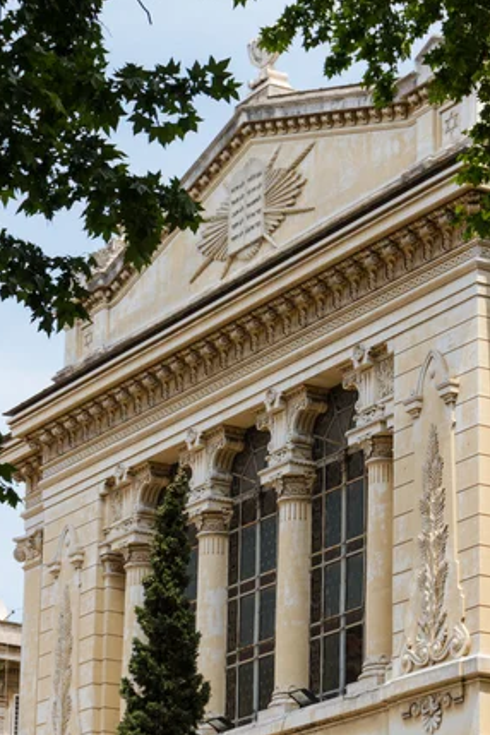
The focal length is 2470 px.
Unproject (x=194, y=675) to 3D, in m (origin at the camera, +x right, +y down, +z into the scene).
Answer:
(-0.66, 4.06, 32.45)

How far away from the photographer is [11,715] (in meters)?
64.6

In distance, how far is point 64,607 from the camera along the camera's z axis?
44.5 meters

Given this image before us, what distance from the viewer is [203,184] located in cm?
4304

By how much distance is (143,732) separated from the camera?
32.1 metres

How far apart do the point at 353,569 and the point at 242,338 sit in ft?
15.8

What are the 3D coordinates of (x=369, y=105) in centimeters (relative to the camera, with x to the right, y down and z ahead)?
(192, -406, 3832)

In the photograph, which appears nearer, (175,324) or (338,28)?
(338,28)

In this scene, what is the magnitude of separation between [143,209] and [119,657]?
21.4 m

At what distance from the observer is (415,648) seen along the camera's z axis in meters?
34.2

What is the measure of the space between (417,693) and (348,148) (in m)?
9.51

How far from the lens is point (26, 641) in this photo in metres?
46.3

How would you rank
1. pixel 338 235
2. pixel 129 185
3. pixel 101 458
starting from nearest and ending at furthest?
1. pixel 129 185
2. pixel 338 235
3. pixel 101 458

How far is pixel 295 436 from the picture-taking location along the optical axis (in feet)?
127

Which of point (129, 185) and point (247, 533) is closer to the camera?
point (129, 185)

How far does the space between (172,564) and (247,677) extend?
7.22m

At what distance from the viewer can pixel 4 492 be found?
71.3 feet

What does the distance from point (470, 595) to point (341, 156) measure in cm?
876

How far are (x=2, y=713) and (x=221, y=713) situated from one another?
25598 mm

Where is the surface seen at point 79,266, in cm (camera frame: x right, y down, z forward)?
(-152, -93, 2273)

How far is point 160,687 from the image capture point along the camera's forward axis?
3222 cm

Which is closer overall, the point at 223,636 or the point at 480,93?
the point at 480,93

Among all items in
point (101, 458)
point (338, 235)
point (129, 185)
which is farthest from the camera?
point (101, 458)
